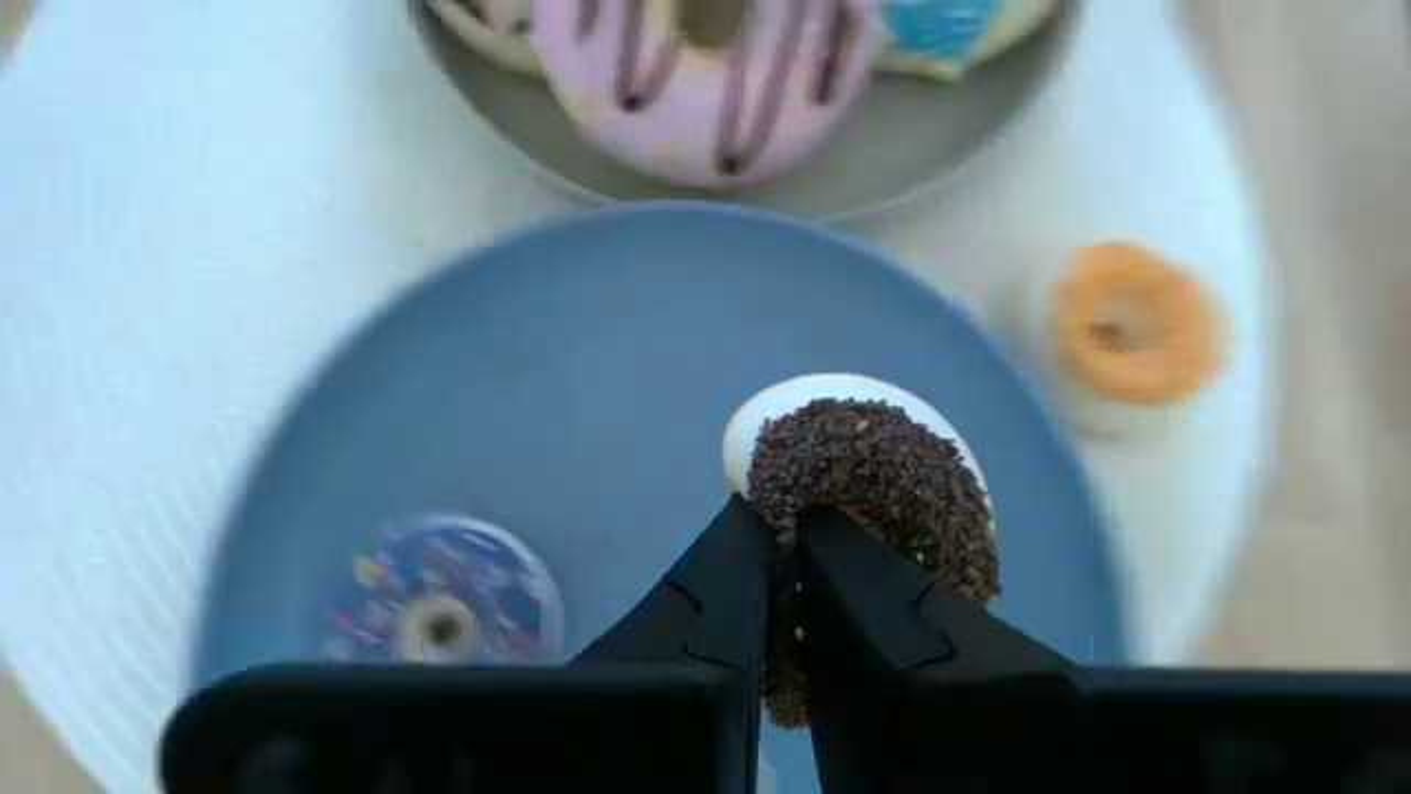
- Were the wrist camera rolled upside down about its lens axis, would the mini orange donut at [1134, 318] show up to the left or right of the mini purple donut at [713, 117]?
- Left
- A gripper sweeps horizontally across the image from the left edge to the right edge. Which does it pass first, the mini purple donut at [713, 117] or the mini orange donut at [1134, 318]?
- The mini purple donut
